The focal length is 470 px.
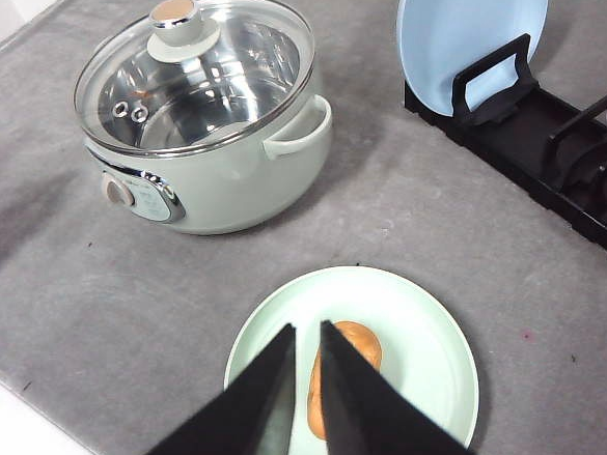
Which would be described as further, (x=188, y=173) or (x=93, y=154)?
(x=93, y=154)

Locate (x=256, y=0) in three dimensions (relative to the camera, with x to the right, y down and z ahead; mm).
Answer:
(-50, -243, 503)

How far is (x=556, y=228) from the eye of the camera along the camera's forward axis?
1.467 ft

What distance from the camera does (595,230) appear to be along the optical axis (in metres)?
0.424

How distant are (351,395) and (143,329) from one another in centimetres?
40.7

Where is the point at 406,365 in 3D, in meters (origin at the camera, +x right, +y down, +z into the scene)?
(0.085, 0.114, 0.387)

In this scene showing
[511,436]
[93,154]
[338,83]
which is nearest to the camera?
[511,436]

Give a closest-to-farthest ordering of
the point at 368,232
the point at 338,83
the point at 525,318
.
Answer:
the point at 525,318, the point at 368,232, the point at 338,83

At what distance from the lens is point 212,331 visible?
44.1 cm

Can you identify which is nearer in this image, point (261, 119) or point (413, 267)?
point (261, 119)

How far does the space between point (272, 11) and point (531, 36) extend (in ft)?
0.945

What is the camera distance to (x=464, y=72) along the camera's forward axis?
0.482 metres

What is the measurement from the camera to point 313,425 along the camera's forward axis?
1.106 feet

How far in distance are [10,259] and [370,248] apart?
401 millimetres

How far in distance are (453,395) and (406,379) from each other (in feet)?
0.123

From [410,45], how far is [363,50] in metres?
0.196

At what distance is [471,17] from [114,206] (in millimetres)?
453

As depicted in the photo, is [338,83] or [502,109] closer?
[502,109]

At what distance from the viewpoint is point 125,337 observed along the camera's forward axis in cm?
45.3

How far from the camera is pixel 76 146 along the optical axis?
0.629 metres

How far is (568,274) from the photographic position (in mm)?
420

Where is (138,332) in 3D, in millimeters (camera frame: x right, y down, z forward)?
(-158, 101, 453)

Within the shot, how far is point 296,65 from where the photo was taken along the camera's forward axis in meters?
0.470
